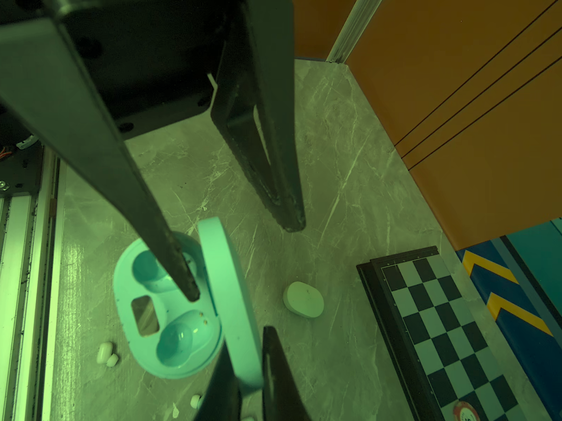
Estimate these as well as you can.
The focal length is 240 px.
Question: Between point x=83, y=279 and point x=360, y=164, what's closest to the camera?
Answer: Point x=83, y=279

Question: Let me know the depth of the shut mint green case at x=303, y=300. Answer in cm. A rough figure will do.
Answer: About 35 cm

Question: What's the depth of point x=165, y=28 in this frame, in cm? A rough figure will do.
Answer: About 7 cm

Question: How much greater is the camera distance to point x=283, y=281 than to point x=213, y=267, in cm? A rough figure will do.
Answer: About 31 cm

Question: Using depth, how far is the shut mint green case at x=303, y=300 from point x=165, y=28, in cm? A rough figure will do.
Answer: About 34 cm

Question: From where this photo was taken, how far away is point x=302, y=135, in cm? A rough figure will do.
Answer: About 54 cm

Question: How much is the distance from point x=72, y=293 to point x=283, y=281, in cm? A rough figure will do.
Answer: About 29 cm

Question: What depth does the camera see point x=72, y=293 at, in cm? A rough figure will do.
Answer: About 27 cm

